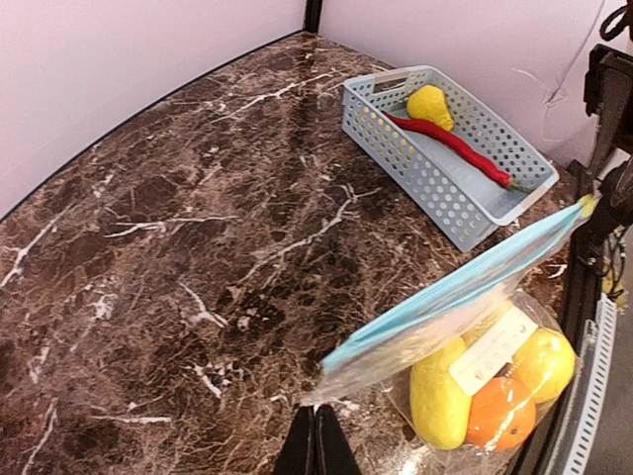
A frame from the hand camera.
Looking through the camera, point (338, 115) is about 0.534 metres away.
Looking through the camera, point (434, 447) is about 0.277 metres away.
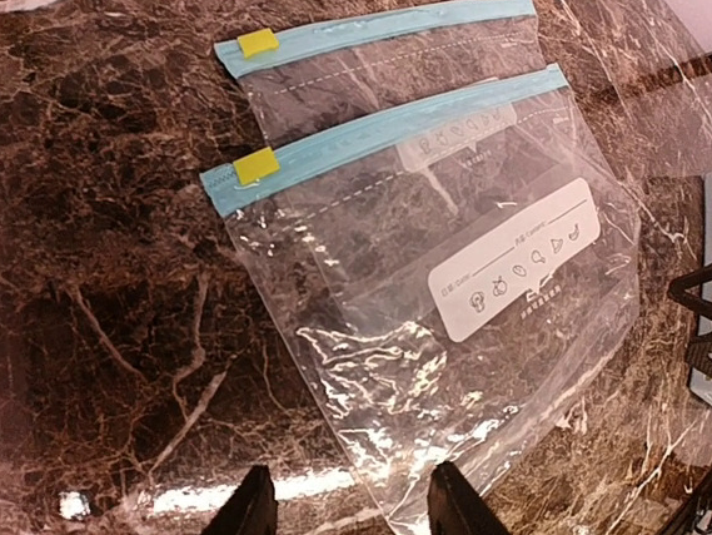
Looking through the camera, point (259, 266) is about 0.147 metres away.
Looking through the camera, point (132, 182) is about 0.126 metres away.
